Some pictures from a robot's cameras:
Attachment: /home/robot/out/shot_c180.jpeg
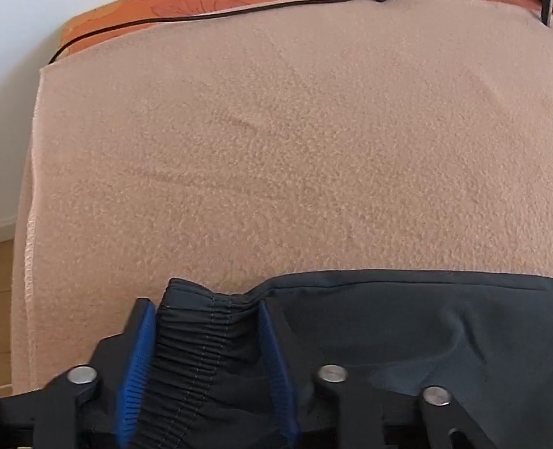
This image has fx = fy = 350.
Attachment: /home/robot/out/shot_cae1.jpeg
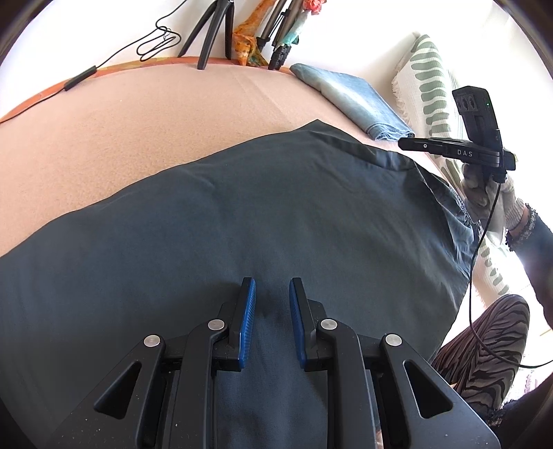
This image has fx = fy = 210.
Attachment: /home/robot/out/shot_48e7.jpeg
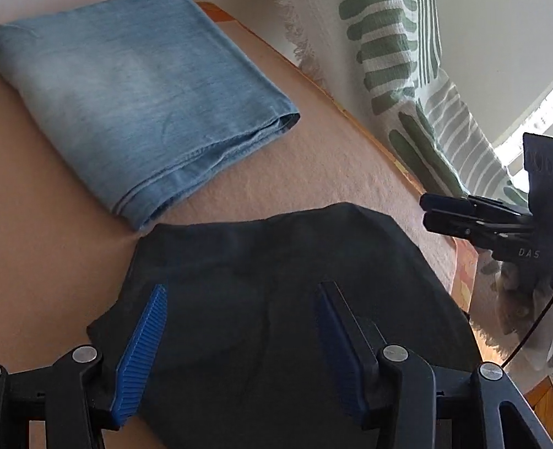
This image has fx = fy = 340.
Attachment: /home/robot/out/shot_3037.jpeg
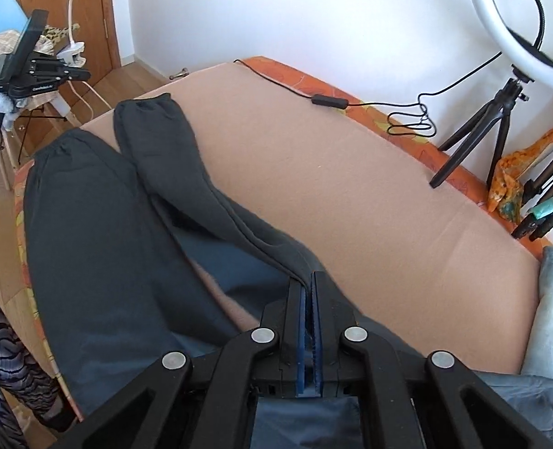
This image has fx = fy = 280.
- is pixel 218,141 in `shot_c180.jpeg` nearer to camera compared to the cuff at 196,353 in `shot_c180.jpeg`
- no
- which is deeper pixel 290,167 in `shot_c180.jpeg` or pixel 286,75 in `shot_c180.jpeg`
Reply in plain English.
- That would be pixel 286,75 in `shot_c180.jpeg`.
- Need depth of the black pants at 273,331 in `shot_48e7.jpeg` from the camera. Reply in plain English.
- Close to 21.4 cm.
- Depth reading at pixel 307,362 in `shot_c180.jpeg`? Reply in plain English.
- It's 8.4 cm away.
